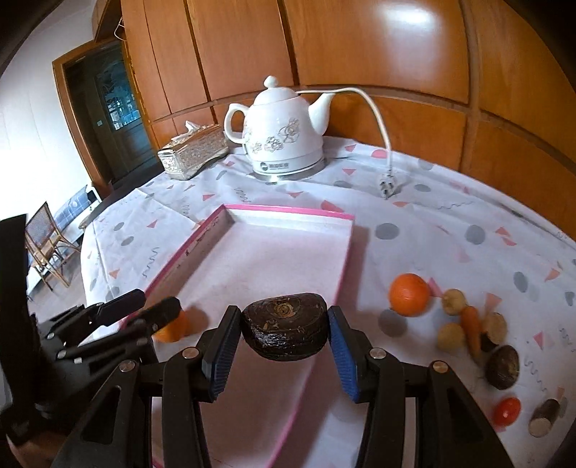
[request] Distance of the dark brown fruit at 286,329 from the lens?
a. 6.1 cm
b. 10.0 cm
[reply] b. 10.0 cm
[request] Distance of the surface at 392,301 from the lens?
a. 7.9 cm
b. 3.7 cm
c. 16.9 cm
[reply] c. 16.9 cm
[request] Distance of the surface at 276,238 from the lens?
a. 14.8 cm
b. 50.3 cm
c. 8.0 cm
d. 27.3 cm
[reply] d. 27.3 cm
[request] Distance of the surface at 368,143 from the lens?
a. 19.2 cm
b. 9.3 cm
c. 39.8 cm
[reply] c. 39.8 cm
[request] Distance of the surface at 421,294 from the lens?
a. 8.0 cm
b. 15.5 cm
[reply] b. 15.5 cm
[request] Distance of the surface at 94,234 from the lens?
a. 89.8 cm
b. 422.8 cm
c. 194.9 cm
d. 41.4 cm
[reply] d. 41.4 cm
